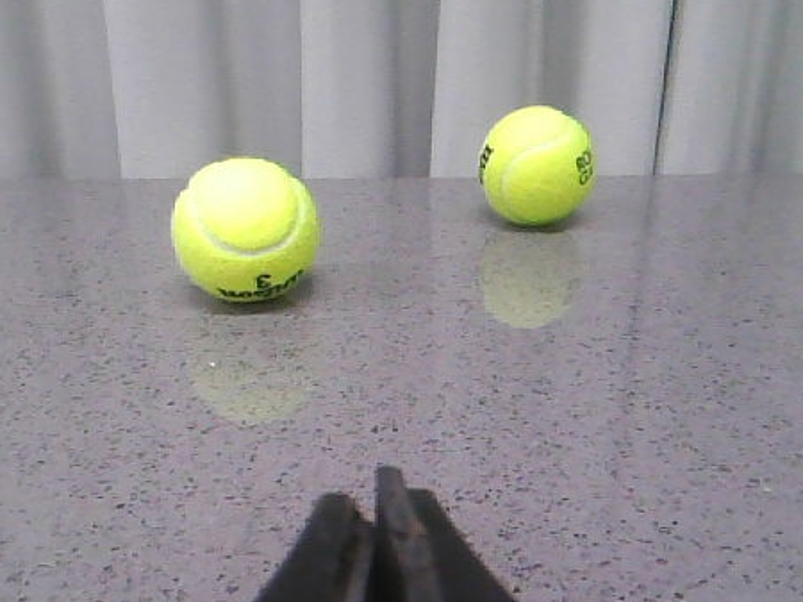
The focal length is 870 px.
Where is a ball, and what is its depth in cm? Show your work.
Position in the image: (245, 218)
Opposite edges: (172, 229), (320, 229)
Size in pixels = 320 − 172 = 148 px
True size ≈ 6.7 cm
Depth = focal length × true size ÷ size in pixels = 870 × 6.7 ÷ 148 = 39.4 cm
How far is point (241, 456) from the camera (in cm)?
29.4
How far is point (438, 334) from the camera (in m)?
0.381
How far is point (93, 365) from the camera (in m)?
0.360
